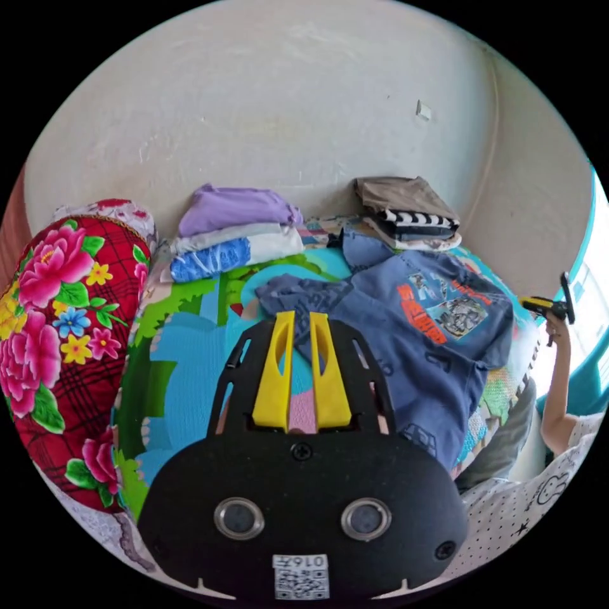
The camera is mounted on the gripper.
the surface at x=197, y=205 camera depth: 46.7 cm
which nearer the surface at x=237, y=181 vs the surface at x=217, y=251: the surface at x=217, y=251
depth reading for the surface at x=206, y=415: 23.4 cm
lens-to-surface at x=306, y=232 distance: 73.5 cm
camera depth of the surface at x=198, y=423: 22.2 cm
the surface at x=249, y=305 distance from viewpoint: 41.2 cm
